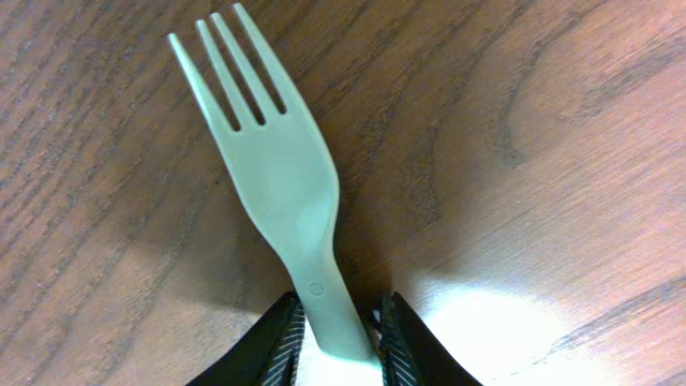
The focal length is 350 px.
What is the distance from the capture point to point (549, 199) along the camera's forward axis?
0.288ft

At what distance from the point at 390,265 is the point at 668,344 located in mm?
79

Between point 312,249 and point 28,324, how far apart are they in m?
0.097

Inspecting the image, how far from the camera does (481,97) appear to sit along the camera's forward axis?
8.3 cm

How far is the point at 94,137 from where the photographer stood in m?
0.093

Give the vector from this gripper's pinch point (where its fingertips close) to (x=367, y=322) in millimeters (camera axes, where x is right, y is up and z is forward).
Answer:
(8, -2, 3)

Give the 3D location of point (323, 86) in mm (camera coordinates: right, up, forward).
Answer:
(-4, 26, 85)

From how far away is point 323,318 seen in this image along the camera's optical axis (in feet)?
0.300

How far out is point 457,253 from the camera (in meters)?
0.093

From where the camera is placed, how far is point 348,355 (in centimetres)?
9.4

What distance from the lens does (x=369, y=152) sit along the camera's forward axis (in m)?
0.088

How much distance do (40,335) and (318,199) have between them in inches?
4.04

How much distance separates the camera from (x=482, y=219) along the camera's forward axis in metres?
0.090

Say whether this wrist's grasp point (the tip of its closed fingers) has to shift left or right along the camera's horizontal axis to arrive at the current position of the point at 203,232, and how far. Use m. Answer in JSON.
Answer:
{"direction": "left", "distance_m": 0.038}

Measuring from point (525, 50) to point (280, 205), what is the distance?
69 millimetres

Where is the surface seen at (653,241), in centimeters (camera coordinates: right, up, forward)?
(8.0, -1.3, 8.8)

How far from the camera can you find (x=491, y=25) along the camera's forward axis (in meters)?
0.080

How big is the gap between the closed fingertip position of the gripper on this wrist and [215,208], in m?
0.045

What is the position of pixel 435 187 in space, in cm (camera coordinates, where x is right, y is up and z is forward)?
(2.4, 0.1, 8.9)

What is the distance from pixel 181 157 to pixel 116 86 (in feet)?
0.079
